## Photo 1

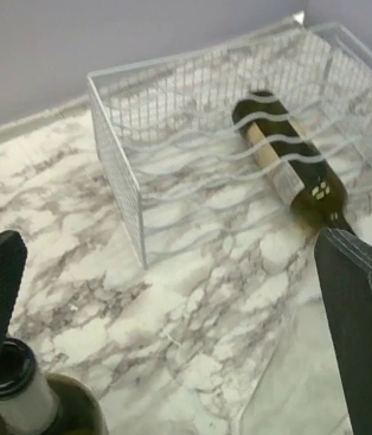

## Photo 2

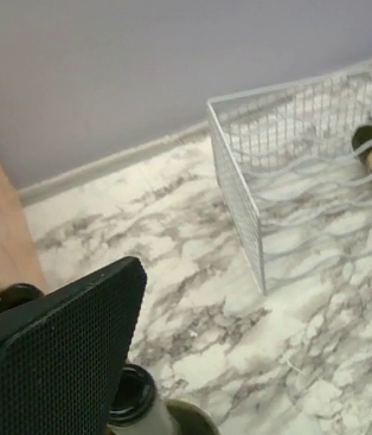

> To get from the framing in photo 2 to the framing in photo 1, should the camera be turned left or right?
Right.
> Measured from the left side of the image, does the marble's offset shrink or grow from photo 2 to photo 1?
Shrink.
